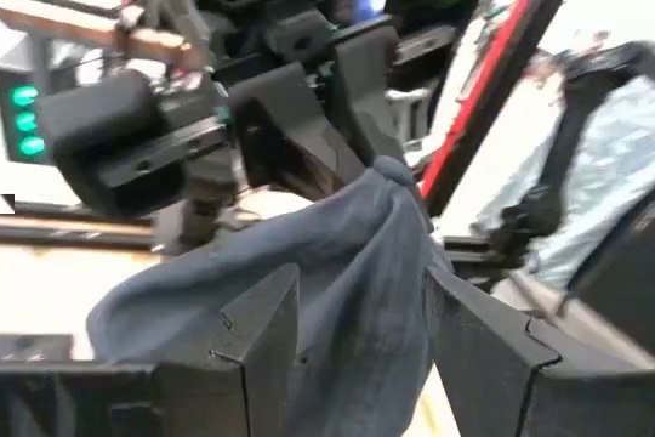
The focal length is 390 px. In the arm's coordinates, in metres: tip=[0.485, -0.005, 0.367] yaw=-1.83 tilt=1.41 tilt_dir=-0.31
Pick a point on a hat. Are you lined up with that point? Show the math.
Hat: at (337, 267)
Spot straight below the gripper: (314, 414)
Gap right in the image ≈ -0.005 m (as if seen from straight overhead; perspective puts the point's pixel right of the landing spot)
Gap up in the image ≈ 0.018 m
Image right, in the arm's axes = (cos(yaw), sin(yaw)) = (cos(-1.83), sin(-1.83)) = (-0.256, -0.967)
Image up, in the arm's axes = (-sin(yaw), cos(yaw)) = (0.967, -0.256)
Move = gap right * image right + gap up * image up = -0.005 * (-0.256, -0.967) + 0.018 * (0.967, -0.256) = (0.019, 0.000) m
Goal = tip + move = (0.485, -0.005) + (0.019, 0.000) = (0.504, -0.005) m
Length of the move = sqrt(0.019^2 + 0.000^2) = 0.019 m
Lined up (within 0.02 m)? 0.019 < 0.02, so yes
